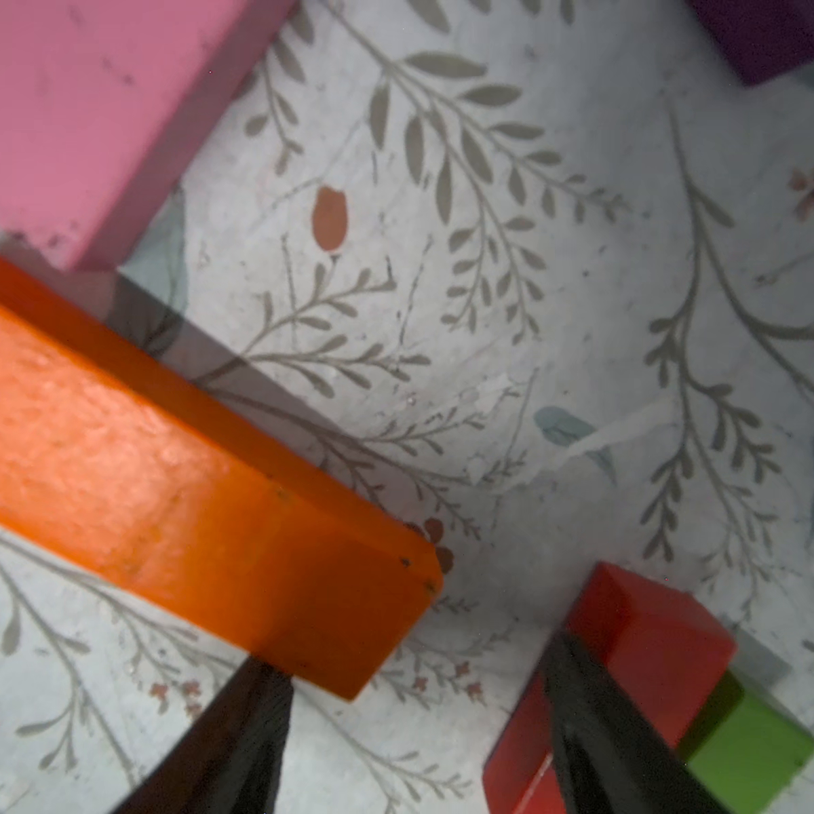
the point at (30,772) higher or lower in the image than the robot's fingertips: lower
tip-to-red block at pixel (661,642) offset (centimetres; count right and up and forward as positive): [4.7, 0.5, 0.1]
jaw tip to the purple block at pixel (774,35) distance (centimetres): 11.9
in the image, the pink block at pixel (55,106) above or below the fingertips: above
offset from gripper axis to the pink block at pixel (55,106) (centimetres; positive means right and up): [-4.6, 9.3]
